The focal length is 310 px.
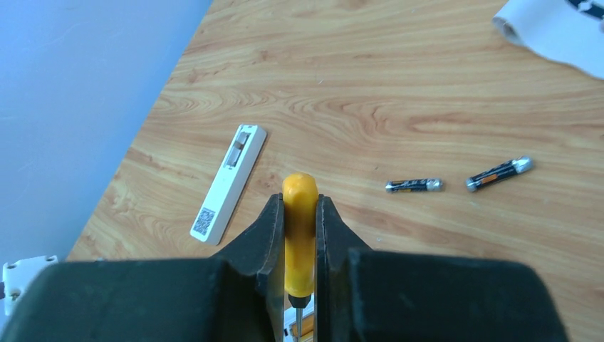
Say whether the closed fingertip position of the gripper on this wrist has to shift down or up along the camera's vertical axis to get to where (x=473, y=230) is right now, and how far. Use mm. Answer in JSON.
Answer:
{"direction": "down", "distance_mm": 25}

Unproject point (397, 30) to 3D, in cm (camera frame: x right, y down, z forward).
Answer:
(10.9, -15.2, 33.4)

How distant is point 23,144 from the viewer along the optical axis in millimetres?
533

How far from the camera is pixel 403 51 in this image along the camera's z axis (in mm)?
317

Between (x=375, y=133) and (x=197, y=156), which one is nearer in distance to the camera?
(x=375, y=133)

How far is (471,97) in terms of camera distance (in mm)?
255

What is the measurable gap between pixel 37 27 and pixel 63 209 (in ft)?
1.09

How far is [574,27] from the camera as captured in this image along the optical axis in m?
0.23

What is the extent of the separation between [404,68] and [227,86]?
291 millimetres

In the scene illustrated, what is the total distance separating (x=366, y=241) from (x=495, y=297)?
230 millimetres

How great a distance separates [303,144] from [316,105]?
5.1 cm

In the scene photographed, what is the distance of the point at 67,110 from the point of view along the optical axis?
56.8 cm

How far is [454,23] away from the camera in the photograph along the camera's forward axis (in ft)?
0.97

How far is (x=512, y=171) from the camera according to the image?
208 mm

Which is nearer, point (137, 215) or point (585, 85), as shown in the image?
point (585, 85)

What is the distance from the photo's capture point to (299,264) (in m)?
0.14

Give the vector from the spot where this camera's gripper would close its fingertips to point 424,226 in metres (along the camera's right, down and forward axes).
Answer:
(0.102, 0.026, 0.083)

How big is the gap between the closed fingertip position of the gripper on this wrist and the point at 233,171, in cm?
22.1

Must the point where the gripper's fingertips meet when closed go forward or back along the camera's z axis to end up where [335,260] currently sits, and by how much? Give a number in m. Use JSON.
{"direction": "back", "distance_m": 0.076}

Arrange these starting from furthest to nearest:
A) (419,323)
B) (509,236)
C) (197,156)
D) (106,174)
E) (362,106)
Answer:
(106,174) > (197,156) > (362,106) > (509,236) > (419,323)

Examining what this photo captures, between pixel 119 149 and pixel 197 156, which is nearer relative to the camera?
pixel 197 156

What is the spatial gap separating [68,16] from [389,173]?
633 mm

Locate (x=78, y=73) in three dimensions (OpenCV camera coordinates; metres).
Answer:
(-0.415, -0.180, 0.570)

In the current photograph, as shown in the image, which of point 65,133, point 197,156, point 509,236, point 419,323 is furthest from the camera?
point 65,133

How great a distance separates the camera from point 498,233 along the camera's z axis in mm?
204

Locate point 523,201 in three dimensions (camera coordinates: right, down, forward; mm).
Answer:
(151, 22, 203)

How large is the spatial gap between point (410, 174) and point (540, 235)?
0.314ft
